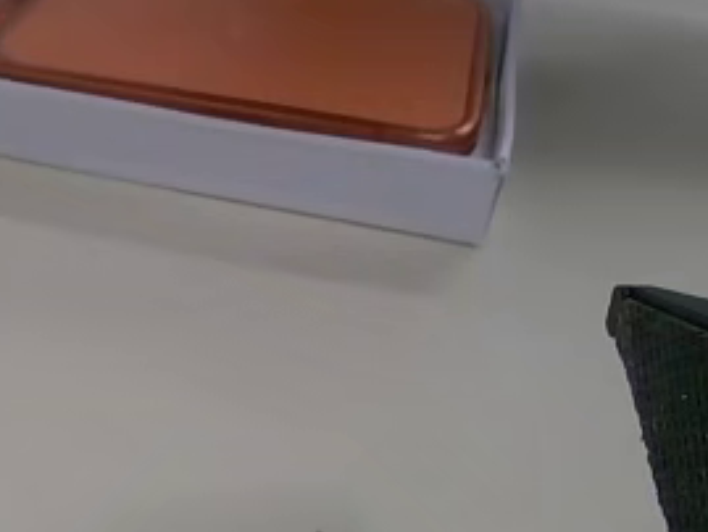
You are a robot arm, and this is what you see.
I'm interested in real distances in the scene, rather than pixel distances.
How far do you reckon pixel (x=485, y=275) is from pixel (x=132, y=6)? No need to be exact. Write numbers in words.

One hundred ten millimetres

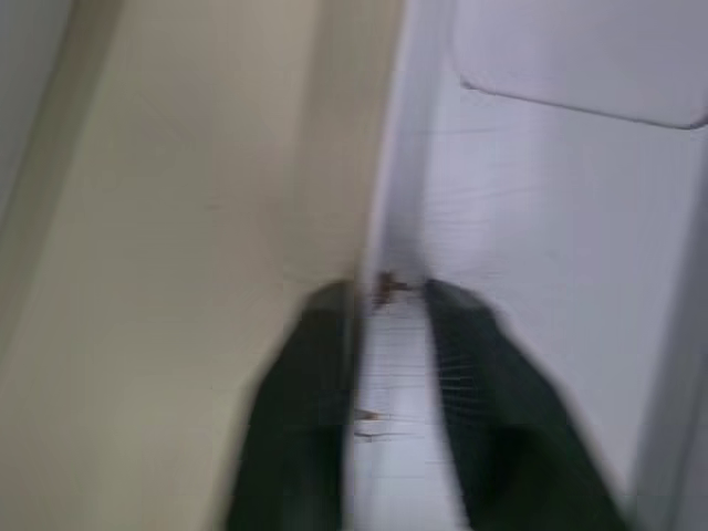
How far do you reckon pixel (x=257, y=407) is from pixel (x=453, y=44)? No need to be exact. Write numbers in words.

Ninety-two millimetres

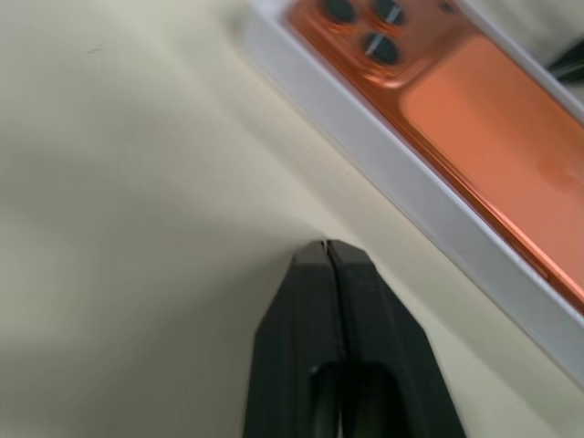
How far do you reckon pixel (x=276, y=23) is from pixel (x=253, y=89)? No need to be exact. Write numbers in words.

Twenty millimetres

